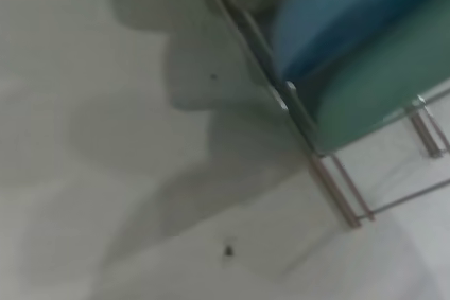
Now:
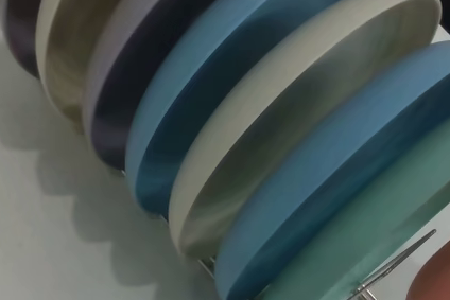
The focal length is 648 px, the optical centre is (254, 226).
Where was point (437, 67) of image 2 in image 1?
out of view
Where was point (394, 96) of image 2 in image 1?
out of view
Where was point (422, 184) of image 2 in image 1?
out of view
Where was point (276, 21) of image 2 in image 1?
out of view
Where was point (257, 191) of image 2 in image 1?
out of view
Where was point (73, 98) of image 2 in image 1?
out of view
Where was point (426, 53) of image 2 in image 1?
out of view
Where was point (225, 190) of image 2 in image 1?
out of view
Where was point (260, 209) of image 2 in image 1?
out of view
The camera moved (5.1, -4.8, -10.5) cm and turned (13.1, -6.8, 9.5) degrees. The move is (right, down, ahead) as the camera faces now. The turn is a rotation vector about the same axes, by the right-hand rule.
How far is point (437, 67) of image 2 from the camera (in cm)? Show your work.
Match in image 1: out of view, so can't triangulate
Estimated depth ≈ 28.5 cm
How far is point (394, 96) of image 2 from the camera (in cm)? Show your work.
Match in image 1: out of view, so can't triangulate
Estimated depth ≈ 27.5 cm
